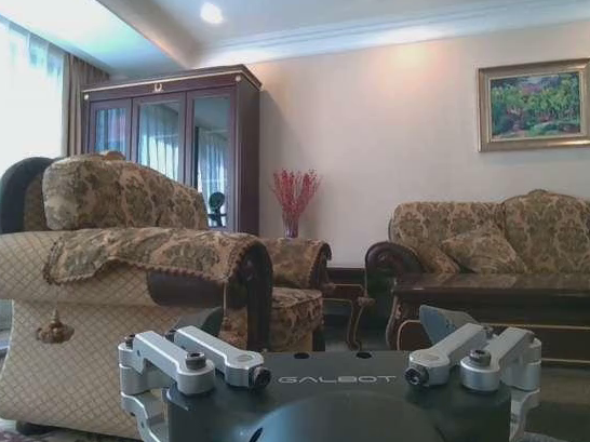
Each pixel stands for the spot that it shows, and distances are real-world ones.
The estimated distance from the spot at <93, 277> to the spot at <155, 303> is 0.2 metres.
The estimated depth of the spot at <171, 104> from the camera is 3.4 metres.
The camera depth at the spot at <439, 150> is 3.2 metres.
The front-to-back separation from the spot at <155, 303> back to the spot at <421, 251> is 1.3 metres.
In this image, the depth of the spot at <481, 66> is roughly 3.1 metres.
